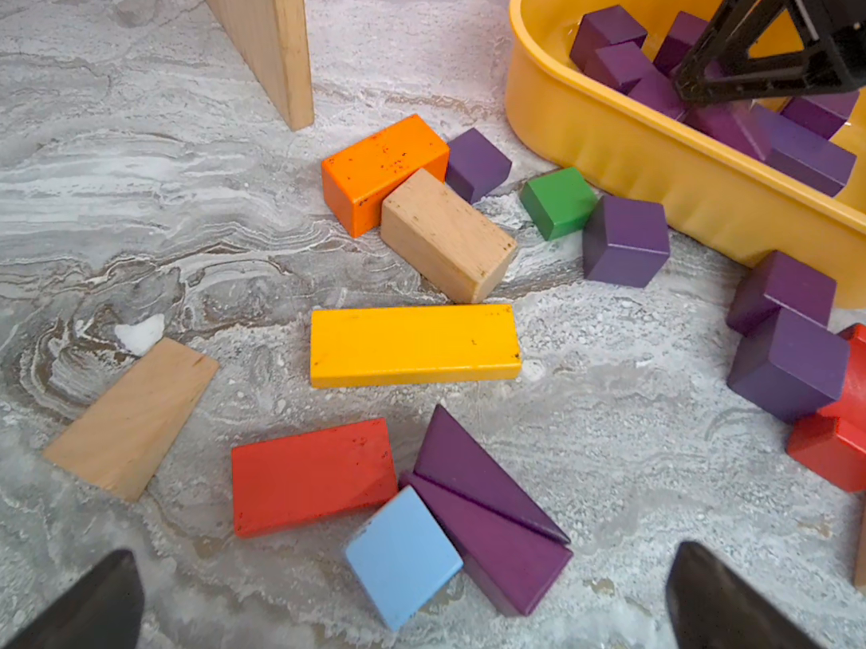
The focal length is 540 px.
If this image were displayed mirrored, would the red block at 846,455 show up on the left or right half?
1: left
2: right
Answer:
1
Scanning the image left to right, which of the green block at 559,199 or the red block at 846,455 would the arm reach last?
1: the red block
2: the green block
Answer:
1
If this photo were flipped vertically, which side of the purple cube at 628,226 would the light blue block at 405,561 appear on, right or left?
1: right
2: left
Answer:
2
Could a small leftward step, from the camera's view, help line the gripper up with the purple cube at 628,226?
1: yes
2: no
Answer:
2
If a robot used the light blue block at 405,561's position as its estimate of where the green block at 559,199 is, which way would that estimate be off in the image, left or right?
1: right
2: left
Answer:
2
